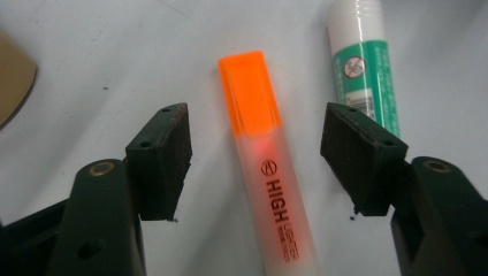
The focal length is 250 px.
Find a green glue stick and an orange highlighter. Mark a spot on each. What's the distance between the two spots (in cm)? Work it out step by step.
Green glue stick: pixel (355, 16), depth ≈ 11.5 cm
Orange highlighter: pixel (282, 227), depth ≈ 11.3 cm
Difference in the image plane ≈ 10.2 cm
Depth difference = 11.5 - 11.3 = 0.2 cm
Straight-line distance = √(difference in the image plane² + depth difference²) = √(10.2² + 0.2²) = 10.2 cm
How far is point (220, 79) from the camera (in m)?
0.133
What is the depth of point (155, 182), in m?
0.074
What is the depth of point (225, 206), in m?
0.126
